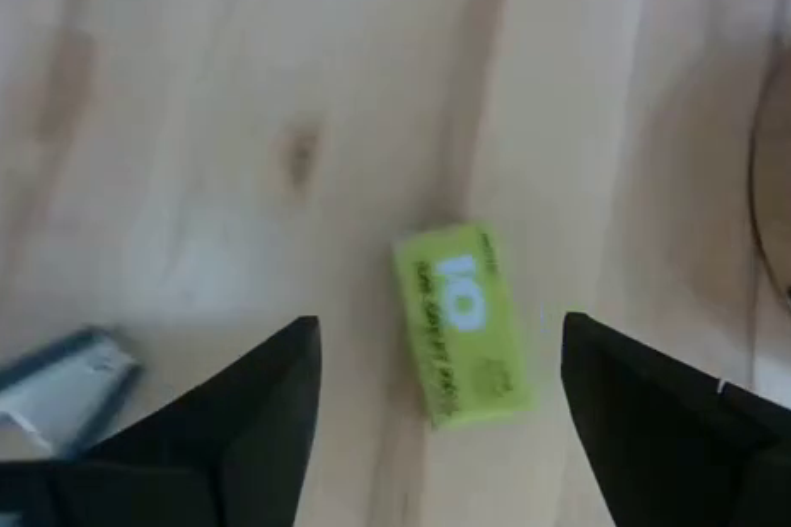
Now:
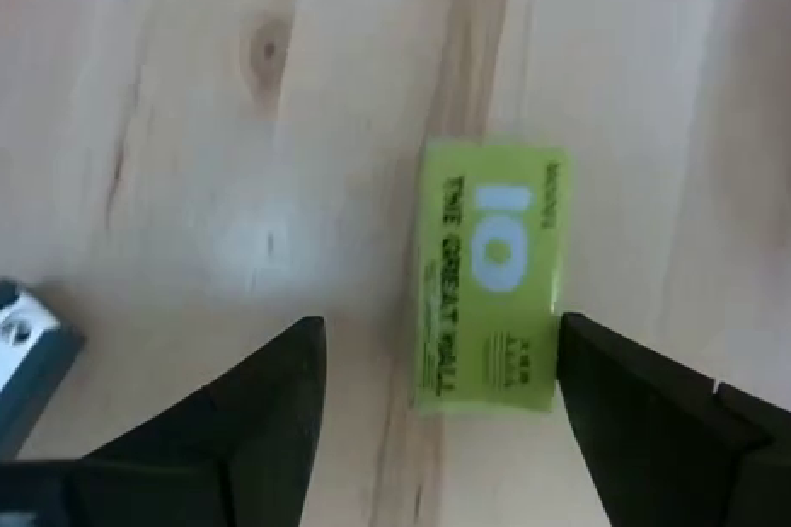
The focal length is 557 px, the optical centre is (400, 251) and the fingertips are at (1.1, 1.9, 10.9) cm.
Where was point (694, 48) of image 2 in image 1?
[609, 167]
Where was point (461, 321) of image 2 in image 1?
[450, 357]
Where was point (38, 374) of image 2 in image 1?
[110, 398]
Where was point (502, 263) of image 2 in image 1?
[468, 311]
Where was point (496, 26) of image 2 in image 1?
[471, 145]
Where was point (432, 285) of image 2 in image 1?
[423, 340]
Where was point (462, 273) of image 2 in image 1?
[442, 322]
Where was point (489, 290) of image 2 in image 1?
[464, 330]
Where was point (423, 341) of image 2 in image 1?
[427, 379]
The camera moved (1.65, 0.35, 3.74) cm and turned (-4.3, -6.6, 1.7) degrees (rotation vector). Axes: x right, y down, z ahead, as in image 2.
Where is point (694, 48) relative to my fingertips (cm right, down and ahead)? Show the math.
Match in image 1: (609, 167)
Lens distortion: small
Corrected for the turn = (609, 167) rotated by (4.3, 6.6, -1.7) degrees = (686, 110)
Shift in y = 110 - 48 = 62 px
Pixels from centre = 110 - 251 = -141 px
Depth = (focal length × move down - pixels from centre × move ahead) / shift = (557 × 0.35 - (-141) × 3.74) / 62 = (194.95 - (-527.34)) / 62 = 722.29 / 62 = 11.6 cm
Right of the camera = (x - centre x) × depth / focal length = (694 - 400) × 11.6 / 557 = 6.1 cm
Down from the camera = (y - centre y) × depth / focal length = (48 - 251) × 11.6 / 557 = -4.2 cm
Offset = (right, down, depth) - fingertips = (6.1, -4.2, 11.6) - (1.1, 1.9, 10.9) = (5.0, -6.1, 0.7) cm
Is that point where the fingertips would close? no
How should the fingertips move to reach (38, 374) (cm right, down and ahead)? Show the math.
Match in image 1: (110, 398)
Lens distortion: small
Corrected for the turn = (110, 398) rotated by (4.3, 6.6, -1.7) degrees = (195, 355)
Shift in x = 195 - 38 = 157 px
Pixels from centre = 195 - 400 = -205 px
Depth = (focal length × move right - pixels from centre × move ahead) / shift = (557 × 1.65 - (-205) × 3.74) / 157 = (919.05 - (-766.7)) / 157 = 1685.75 / 157 = 10.7 cm
Right of the camera = (x - centre x) × depth / focal length = (38 - 400) × 10.7 / 557 = -7.0 cm
Down from the camera = (y - centre y) × depth / focal length = (374 - 251) × 10.7 / 557 = 2.4 cm
Offset = (right, down, depth) - fingertips = (-7.0, 2.4, 10.7) - (1.1, 1.9, 10.9) = (-8.1, 0.5, -0.2) cm
Is that point where the fingertips would close? no
